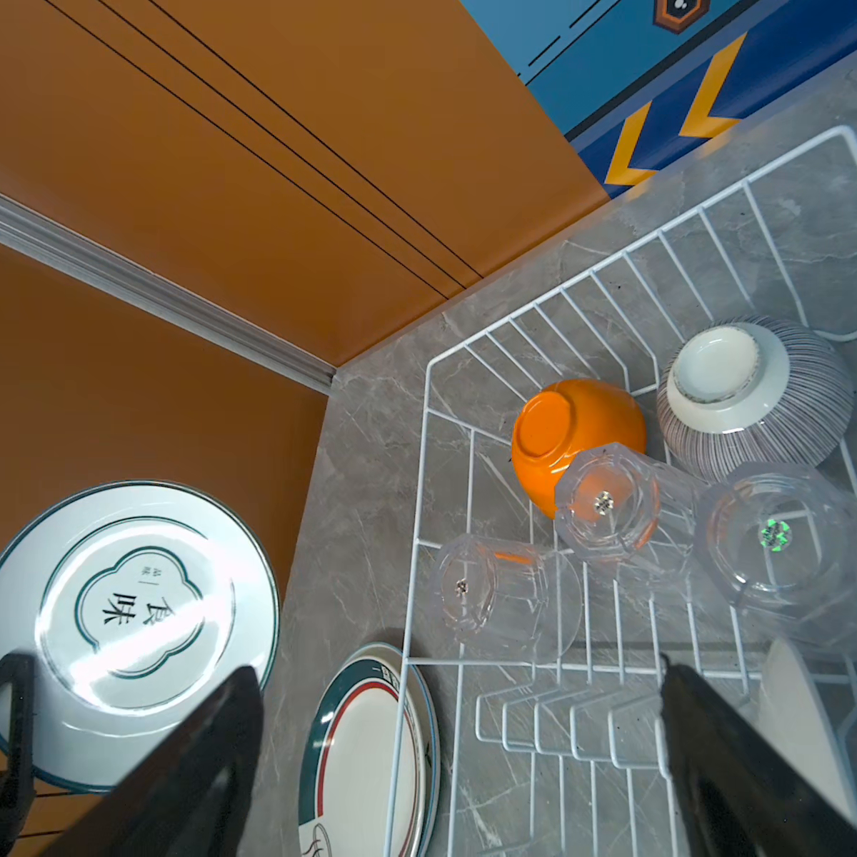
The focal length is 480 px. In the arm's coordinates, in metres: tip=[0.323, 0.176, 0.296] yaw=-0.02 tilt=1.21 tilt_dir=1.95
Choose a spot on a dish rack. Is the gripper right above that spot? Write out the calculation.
Dish rack: pixel (555, 751)
Spot straight below the gripper: (825, 720)
Offset right in the picture ≈ -0.180 m
Offset up in the picture ≈ -0.014 m
Picture right, in the arm's axes = (cos(yaw), sin(yaw)) = (cos(-0.02), sin(-0.02)) = (1.000, -0.020)
Picture up, in the arm's axes = (-sin(yaw), cos(yaw)) = (0.020, 1.000)
Move = offset right × picture right + offset up × picture up = -0.180 × (1.000, -0.020) + (-0.014) × (0.020, 1.000) = (-0.180, -0.010) m
Goal = tip + move = (0.323, 0.176) + (-0.180, -0.010) = (0.143, 0.166) m
Distance to move = √((-0.180)² + (-0.010)²) = 0.180 m
Lined up (within 0.02 m)? 0.180 ≥ 0.02, so no
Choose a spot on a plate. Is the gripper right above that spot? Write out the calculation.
Plate: pixel (131, 587)
Spot straight below the gripper: (825, 720)
Offset right in the picture ≈ -0.311 m
Offset up in the picture ≈ 0.075 m
Picture right, in the arm's axes = (cos(yaw), sin(yaw)) = (cos(-0.02), sin(-0.02)) = (1.000, -0.020)
Picture up, in the arm's axes = (-sin(yaw), cos(yaw)) = (0.020, 1.000)
Move = offset right × picture right + offset up × picture up = -0.311 × (1.000, -0.020) + 0.075 × (0.020, 1.000) = (-0.309, 0.081) m
Goal = tip + move = (0.323, 0.176) + (-0.309, 0.081) = (0.014, 0.257) m
Distance to move = √((-0.309)² + 0.081²) = 0.319 m
Lined up (within 0.02 m)? 0.319 ≥ 0.02, so no
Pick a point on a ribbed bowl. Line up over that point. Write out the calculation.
Ribbed bowl: pixel (798, 433)
Spot straight below the gripper: (825, 720)
Offset right in the picture ≈ 0.045 m, after correcting for the viewing angle (in raw pixels, the point is left of the landing spot)
Offset up in the picture ≈ 0.128 m
Picture right, in the arm's axes = (cos(yaw), sin(yaw)) = (cos(-0.02), sin(-0.02)) = (1.000, -0.020)
Picture up, in the arm's axes = (-sin(yaw), cos(yaw)) = (0.020, 1.000)
Move = offset right × picture right + offset up × picture up = 0.045 × (1.000, -0.020) + 0.128 × (0.020, 1.000) = (0.048, 0.127) m
Goal = tip + move = (0.323, 0.176) + (0.048, 0.127) = (0.371, 0.303) m
Distance to move = √(0.048² + 0.127²) = 0.136 m
Lined up before moving (within 0.02 m)? 0.136 ≥ 0.02, so no
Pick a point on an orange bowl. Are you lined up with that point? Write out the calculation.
Orange bowl: pixel (583, 415)
Spot straight below the gripper: (825, 720)
Offset right in the picture ≈ -0.074 m
Offset up in the picture ≈ 0.186 m
Picture right, in the arm's axes = (cos(yaw), sin(yaw)) = (cos(-0.02), sin(-0.02)) = (1.000, -0.020)
Picture up, in the arm's axes = (-sin(yaw), cos(yaw)) = (0.020, 1.000)
Move = offset right × picture right + offset up × picture up = -0.074 × (1.000, -0.020) + 0.186 × (0.020, 1.000) = (-0.070, 0.187) m
Goal = tip + move = (0.323, 0.176) + (-0.070, 0.187) = (0.253, 0.363) m
Distance to move = √((-0.070)² + 0.187²) = 0.200 m
Lined up (within 0.02 m)? 0.200 ≥ 0.02, so no
